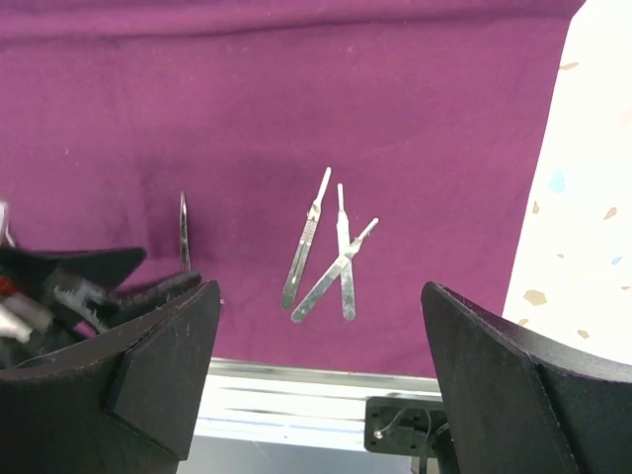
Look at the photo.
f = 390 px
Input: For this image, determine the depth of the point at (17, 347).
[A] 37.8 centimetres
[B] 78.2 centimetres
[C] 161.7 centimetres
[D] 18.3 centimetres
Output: D
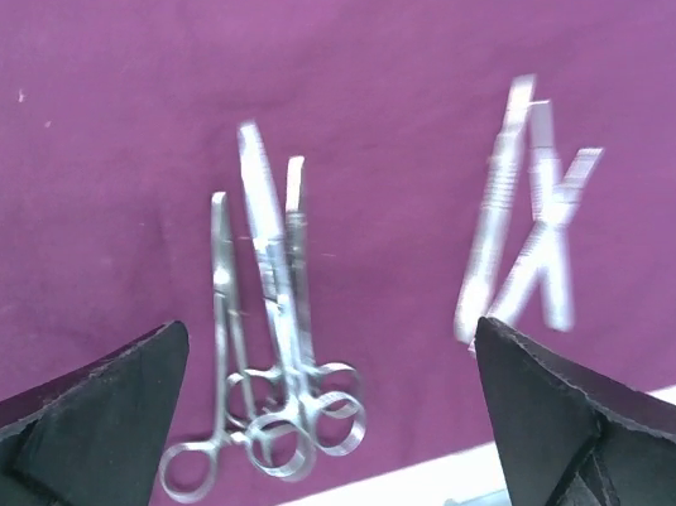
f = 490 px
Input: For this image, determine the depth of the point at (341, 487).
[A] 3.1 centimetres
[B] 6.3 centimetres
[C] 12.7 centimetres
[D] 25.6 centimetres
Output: D
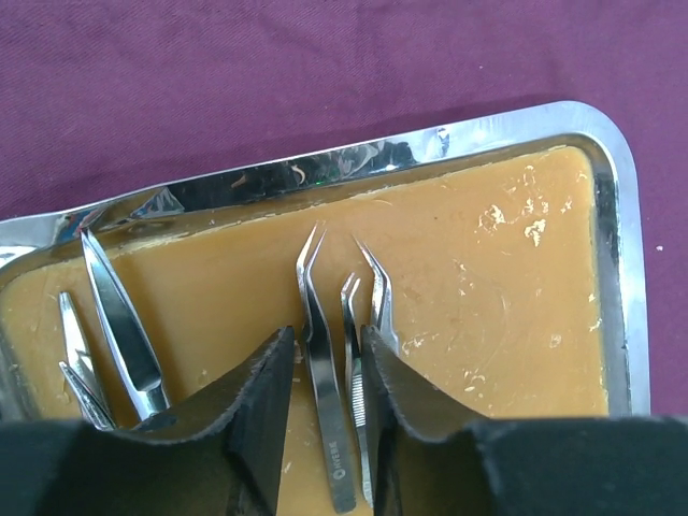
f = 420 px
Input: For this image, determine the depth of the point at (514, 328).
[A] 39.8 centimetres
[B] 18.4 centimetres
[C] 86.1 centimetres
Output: B
